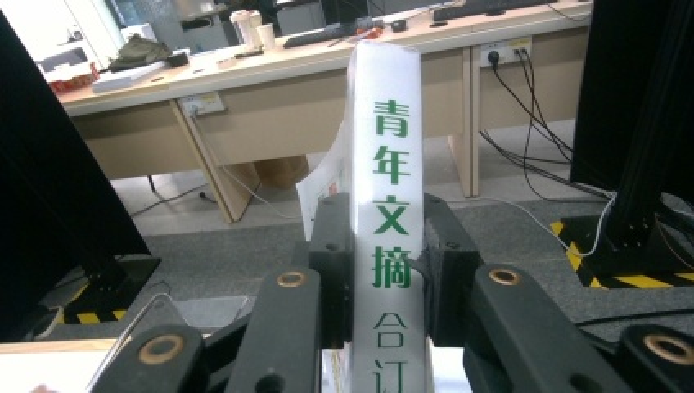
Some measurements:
- depth offset the point at 572,252 relative to the point at 395,180: 1.16 meters
- foreground pick, the point at 465,153 vs the point at 573,82: the point at 573,82
- the point at 465,63 camera depth: 1.29 meters
- distance from camera to the point at 225,243: 1.71 meters
- sensor-to-point at 236,261 distance: 1.58 meters
